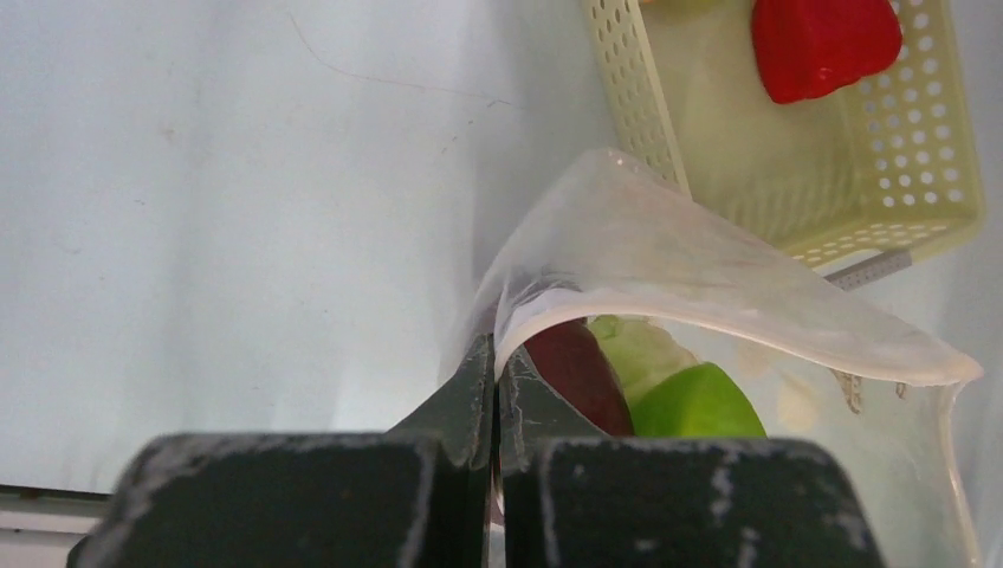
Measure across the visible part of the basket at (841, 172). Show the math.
Physical span: about 22.6 cm
Edges: (618, 134), (970, 134)
Apparent span = 970 - 618 = 352 px
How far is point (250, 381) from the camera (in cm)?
33.3
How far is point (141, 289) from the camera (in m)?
0.32
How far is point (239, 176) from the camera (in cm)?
32.1
